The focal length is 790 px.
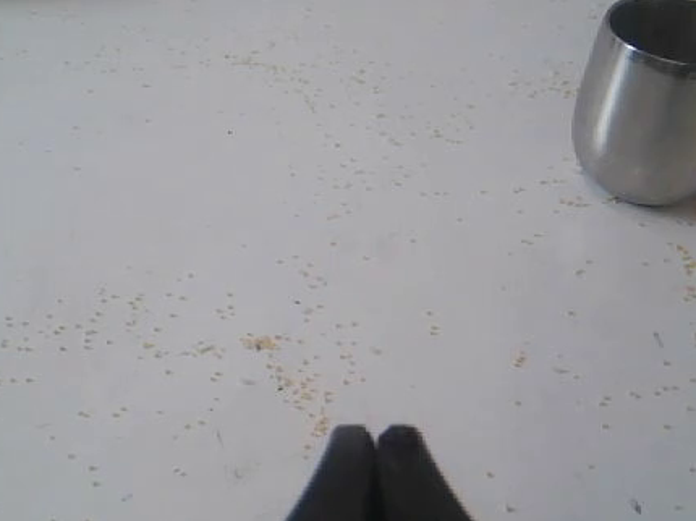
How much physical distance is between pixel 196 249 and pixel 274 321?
5.8 centimetres

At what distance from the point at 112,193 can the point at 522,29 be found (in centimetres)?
28.3

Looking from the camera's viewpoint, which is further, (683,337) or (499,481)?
(683,337)

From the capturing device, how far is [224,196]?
37.5 centimetres

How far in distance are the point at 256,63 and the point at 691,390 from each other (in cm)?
31.0

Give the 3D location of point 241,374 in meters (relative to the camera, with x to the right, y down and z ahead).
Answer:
(-0.039, 0.042, 0.290)

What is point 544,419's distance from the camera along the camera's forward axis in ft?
0.894

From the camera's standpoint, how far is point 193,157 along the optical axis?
0.401 metres

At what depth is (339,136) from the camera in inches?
16.35

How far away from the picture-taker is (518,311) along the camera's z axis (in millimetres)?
314

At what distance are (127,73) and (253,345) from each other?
0.239m

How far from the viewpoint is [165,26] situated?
0.517 m

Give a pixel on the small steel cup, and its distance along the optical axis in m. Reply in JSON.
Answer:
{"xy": [670, 99], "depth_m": 0.323}

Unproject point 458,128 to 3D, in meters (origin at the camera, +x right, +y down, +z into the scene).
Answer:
(0.058, -0.069, 0.420)

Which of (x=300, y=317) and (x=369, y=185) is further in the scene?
(x=369, y=185)

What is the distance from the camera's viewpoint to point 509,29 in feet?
1.676

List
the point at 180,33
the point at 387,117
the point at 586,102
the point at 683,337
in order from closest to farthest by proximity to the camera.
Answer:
the point at 683,337
the point at 586,102
the point at 387,117
the point at 180,33

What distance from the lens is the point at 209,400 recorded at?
0.281 m
